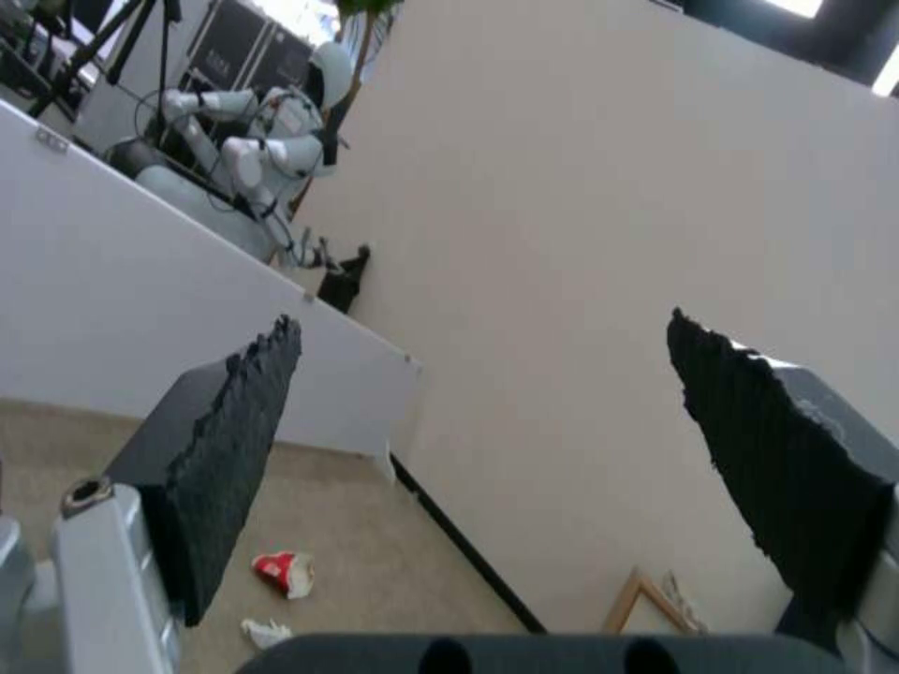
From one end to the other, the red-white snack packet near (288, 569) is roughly 12.6 centimetres.
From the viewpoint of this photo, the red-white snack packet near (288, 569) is 104.9 centimetres away.
